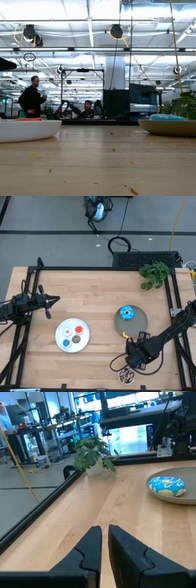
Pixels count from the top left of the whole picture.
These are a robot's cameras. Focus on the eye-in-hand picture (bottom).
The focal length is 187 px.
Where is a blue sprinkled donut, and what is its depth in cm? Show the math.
Location: (166, 486)
Edges: (148, 482), (186, 489)
Size in pixels = √((186 - 148)² + (489 - 482)²) = 39 px
Real size ≈ 8.7 cm
Distance from the camera = focal length · real size / size in pixels = 187 · 8.7 / 39 = 41.7 cm
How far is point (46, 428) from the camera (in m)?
3.762
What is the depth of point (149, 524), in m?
0.368
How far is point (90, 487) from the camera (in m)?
0.595
